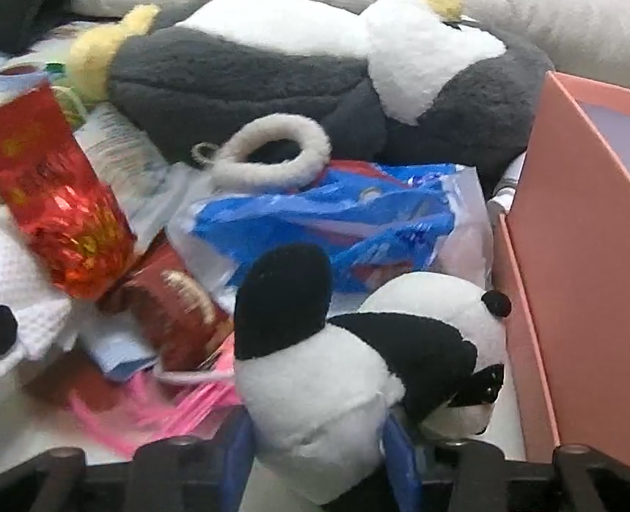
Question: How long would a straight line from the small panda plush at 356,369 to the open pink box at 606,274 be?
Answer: ~10.0 centimeters

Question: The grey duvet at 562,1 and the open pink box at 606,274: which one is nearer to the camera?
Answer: Should be the open pink box.

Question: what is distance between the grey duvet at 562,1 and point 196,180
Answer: approx 47.6 centimeters

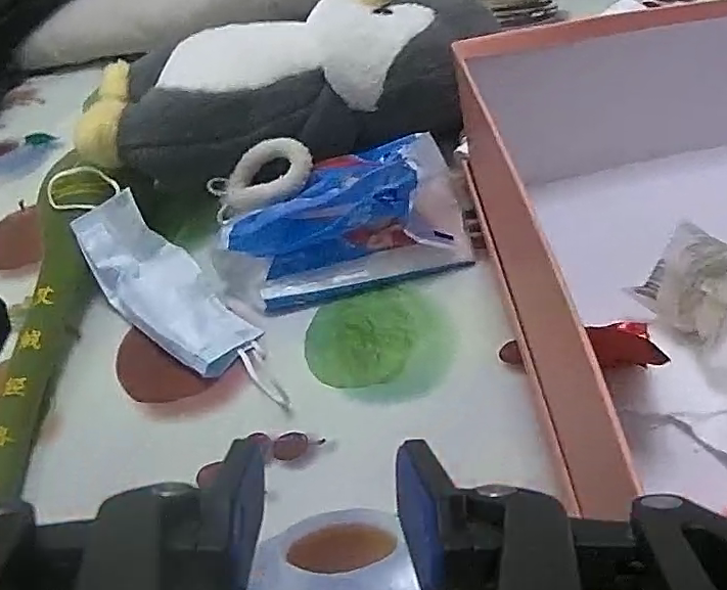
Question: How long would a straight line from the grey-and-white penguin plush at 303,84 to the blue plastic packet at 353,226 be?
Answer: ~12.9 centimeters

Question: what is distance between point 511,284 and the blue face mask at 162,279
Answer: approx 22.7 centimeters

